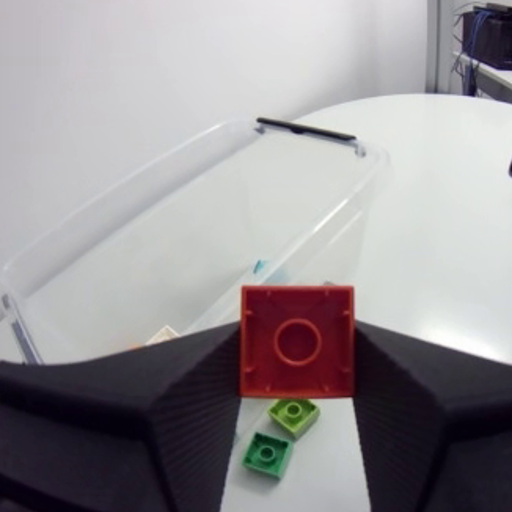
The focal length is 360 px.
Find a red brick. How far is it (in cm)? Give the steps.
Pixel: (299, 343)
Opposite edges: (296, 286), (296, 398)
Size in pixels = 398 - 286 = 112 px
Physical size ~ 3.2 cm
Distance from the camera = focal length * physical size / size in pixels = 360 * 3.2 / 112 = 10.3 cm
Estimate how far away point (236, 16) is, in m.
0.568
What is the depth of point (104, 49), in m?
0.410
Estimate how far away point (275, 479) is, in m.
0.242
